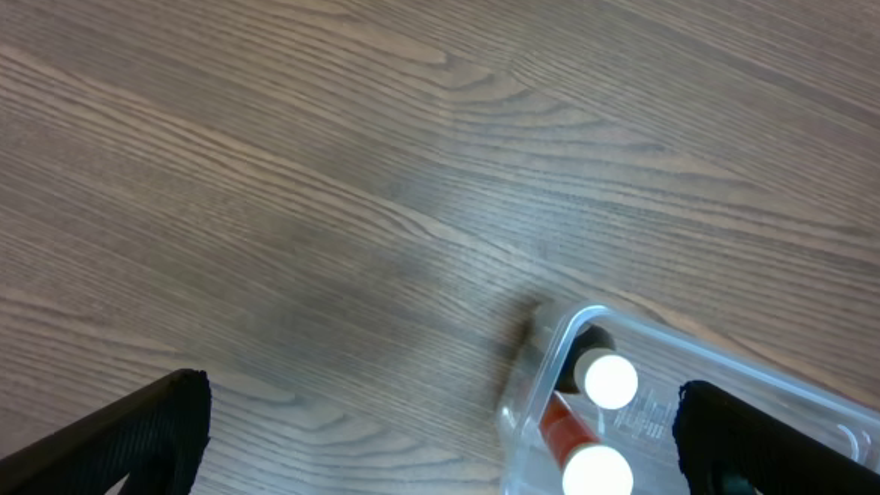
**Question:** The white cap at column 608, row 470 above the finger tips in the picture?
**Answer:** no

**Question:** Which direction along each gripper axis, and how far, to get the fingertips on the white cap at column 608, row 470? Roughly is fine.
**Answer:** 8 cm right, 14 cm down, 9 cm forward

